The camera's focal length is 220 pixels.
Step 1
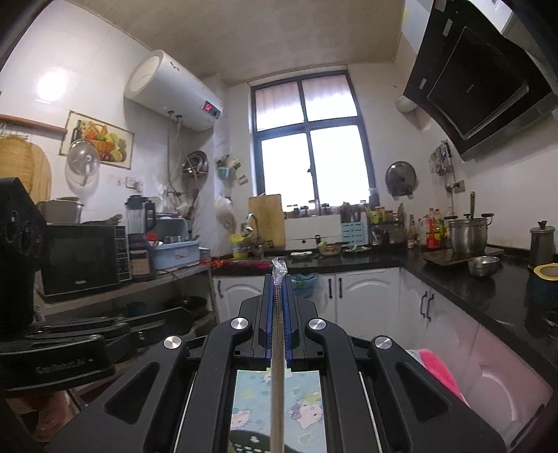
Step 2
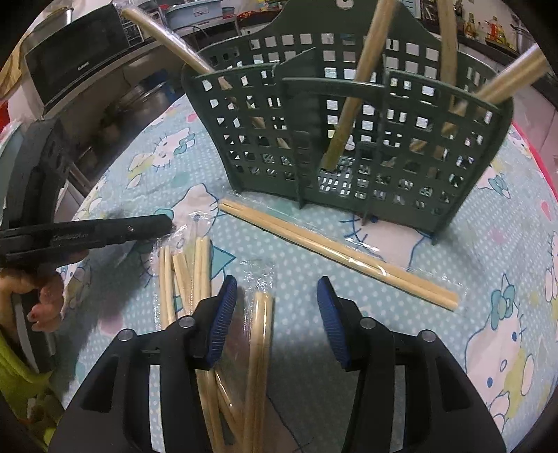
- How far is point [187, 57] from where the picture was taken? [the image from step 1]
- 1.5 metres
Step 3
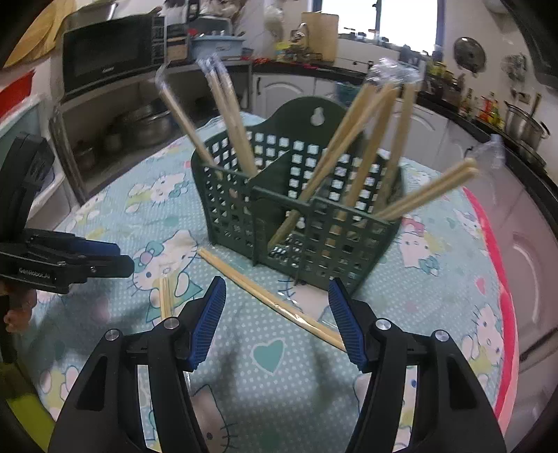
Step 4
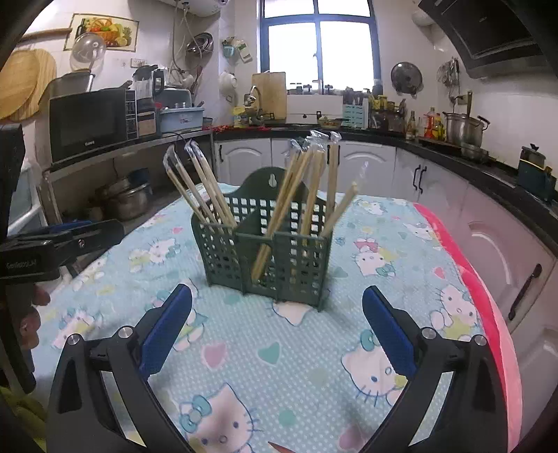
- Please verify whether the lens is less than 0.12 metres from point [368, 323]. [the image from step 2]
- yep
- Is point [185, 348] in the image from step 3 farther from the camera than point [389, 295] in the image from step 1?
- nope
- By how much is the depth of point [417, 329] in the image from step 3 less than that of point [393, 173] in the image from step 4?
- 1.0 metres
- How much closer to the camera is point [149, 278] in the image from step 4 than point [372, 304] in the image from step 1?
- 0.8 metres
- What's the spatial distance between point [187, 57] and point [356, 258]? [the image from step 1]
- 2.4 metres
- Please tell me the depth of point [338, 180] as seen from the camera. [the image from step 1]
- 1.9 metres
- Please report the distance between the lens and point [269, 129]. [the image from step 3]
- 0.2 metres
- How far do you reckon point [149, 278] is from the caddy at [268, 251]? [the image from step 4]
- 0.2 metres
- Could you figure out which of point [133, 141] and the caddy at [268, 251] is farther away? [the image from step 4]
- point [133, 141]
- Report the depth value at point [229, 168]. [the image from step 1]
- 1.9 metres
